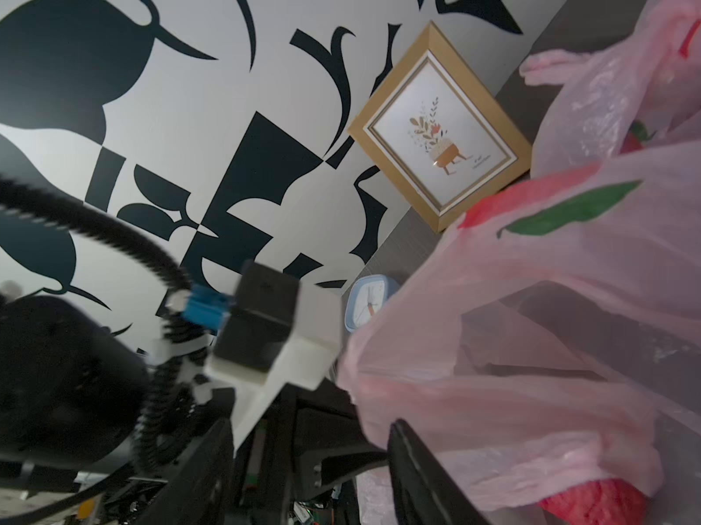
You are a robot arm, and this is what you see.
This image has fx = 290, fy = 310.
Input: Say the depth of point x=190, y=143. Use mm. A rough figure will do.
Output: ~432 millimeters
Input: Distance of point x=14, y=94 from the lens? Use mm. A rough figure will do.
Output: ~338 millimeters
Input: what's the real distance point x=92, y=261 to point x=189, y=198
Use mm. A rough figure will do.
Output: ~207 millimeters
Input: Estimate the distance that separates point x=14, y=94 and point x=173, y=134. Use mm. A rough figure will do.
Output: ~193 millimeters
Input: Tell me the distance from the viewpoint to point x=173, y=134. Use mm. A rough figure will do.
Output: ~419 millimeters
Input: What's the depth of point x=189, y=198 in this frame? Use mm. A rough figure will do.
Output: ~471 millimeters
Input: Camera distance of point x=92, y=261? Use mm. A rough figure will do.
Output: ~468 millimeters
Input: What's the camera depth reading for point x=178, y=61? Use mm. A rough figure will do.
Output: ~382 millimeters
